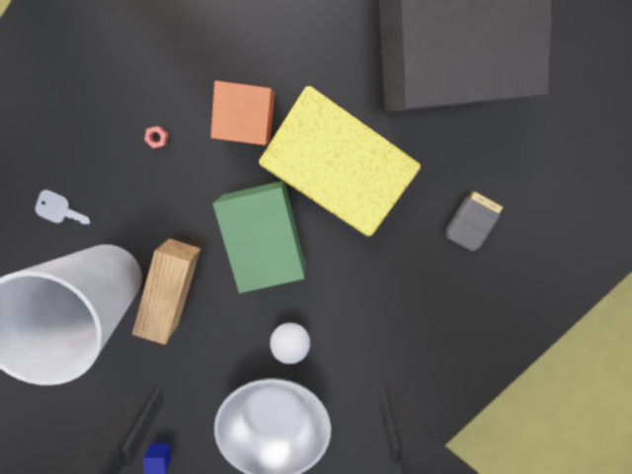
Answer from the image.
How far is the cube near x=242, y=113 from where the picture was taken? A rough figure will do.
~34 cm
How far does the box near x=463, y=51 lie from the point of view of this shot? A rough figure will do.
~29 cm
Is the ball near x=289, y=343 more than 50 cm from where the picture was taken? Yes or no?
No
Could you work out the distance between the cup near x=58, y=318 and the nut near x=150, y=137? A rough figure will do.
~17 cm
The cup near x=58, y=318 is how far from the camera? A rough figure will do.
~38 cm
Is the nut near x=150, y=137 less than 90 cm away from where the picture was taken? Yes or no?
Yes
